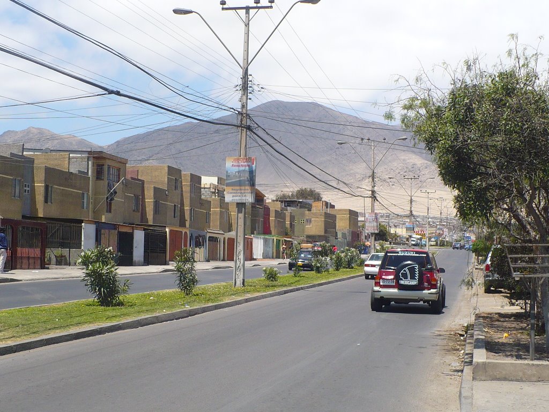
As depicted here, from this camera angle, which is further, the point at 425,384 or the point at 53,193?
the point at 53,193

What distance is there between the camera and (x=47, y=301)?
17578 millimetres

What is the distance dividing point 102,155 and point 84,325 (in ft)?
151

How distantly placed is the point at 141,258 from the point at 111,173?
474 inches

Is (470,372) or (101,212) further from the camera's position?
(101,212)

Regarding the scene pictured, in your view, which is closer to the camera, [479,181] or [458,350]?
[479,181]

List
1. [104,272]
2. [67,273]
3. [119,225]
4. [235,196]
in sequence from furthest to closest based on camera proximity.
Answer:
[119,225]
[67,273]
[235,196]
[104,272]

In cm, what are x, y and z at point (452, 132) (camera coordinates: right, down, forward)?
(264, -109, 900)

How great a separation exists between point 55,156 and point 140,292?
3678 centimetres

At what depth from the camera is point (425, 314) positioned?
17094 millimetres

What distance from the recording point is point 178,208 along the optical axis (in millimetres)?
69312

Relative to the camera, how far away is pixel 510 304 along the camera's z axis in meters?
13.2

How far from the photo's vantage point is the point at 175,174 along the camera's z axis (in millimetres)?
68875

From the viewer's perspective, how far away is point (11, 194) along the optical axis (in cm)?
4138

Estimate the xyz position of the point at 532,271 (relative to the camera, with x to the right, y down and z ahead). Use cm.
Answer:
(460, 116, 1084)

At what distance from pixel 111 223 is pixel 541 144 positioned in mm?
39192

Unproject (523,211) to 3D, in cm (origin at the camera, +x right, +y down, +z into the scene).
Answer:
(479, 11, 1166)

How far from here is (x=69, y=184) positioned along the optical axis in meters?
50.9

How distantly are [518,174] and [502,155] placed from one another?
0.42 metres

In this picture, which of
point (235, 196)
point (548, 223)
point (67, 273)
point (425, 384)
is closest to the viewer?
point (425, 384)

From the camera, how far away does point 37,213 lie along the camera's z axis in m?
47.4

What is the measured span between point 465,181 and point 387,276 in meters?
7.88

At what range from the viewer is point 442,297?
59.9ft
